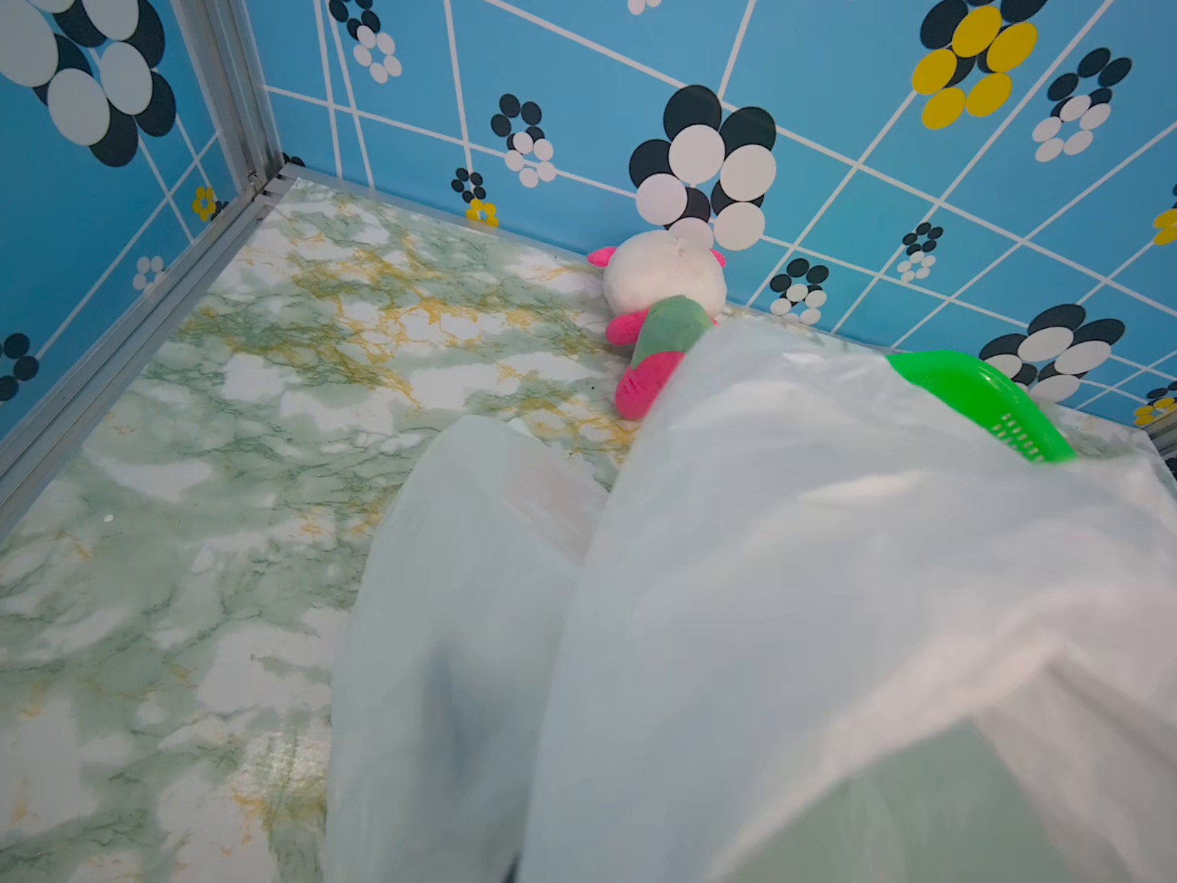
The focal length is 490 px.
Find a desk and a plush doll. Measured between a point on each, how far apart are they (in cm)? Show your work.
Desk: at (171, 458), depth ≈ 33.9 cm
Plush doll: at (660, 274), depth ≈ 45.9 cm
Difference in the image plane ≈ 38.2 cm
Depth difference = 45.9 - 33.9 = 12.0 cm
Distance = √(difference in the image plane² + depth difference²) = √(38.2² + 12.0²) = 40.0 cm
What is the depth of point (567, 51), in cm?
44.1
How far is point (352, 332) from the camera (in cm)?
43.0
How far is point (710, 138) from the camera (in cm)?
48.3
